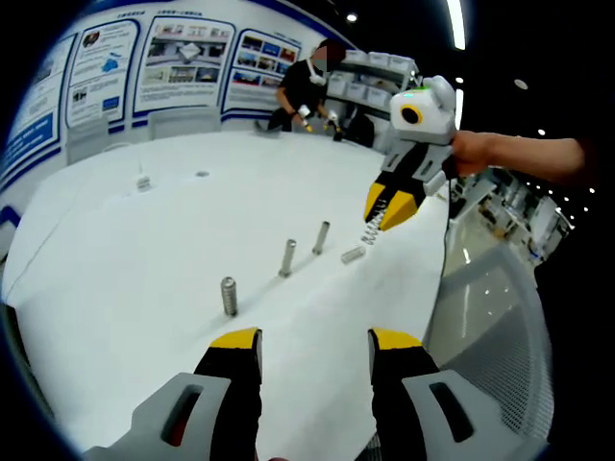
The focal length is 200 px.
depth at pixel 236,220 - 0.353 m
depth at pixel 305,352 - 0.195 m
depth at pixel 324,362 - 0.189 m
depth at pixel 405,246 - 0.430 m
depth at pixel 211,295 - 0.220 m
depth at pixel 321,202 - 0.497 m
